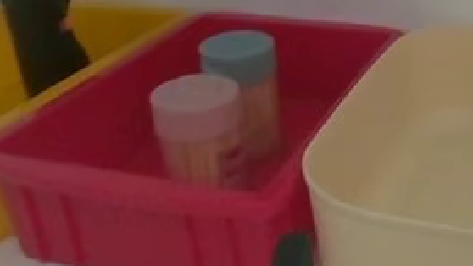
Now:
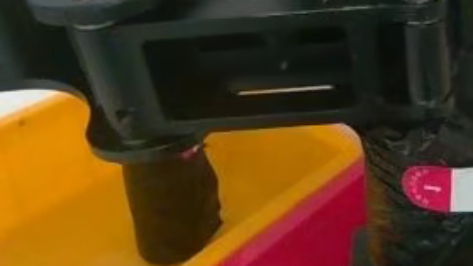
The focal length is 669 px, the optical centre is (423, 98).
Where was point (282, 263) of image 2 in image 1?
[147, 79]
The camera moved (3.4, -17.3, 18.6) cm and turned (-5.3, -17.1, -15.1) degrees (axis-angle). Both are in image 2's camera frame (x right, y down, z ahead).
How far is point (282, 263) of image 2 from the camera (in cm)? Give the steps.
Match in image 1: (147, 79)
Lens distortion: small
Corrected for the turn = (147, 79) rotated by (5.3, 17.1, 15.1) degrees = (378, -21)
Parallax in y = -21 - 263 = -284 px
Pixels from centre = -21 - 98 = -119 px
Depth = (focal length * move down - pixels from centre * move ahead) / parallax = (669 * (-17.3) - (-119) * 18.6) / (-284) = (-11573.7 - (-2213.4)) / (-284) = -9360.3 / (-284) = 33.0 cm
